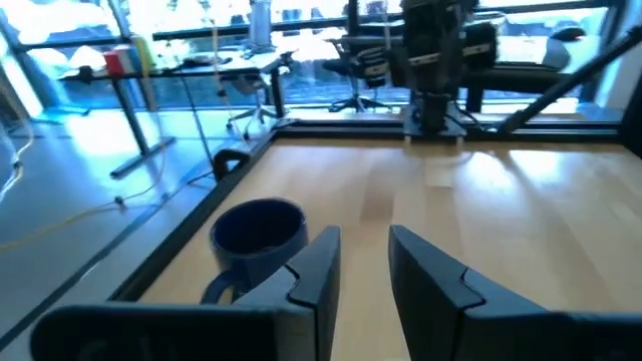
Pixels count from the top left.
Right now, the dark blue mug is 0.324 meters from the gripper tips.
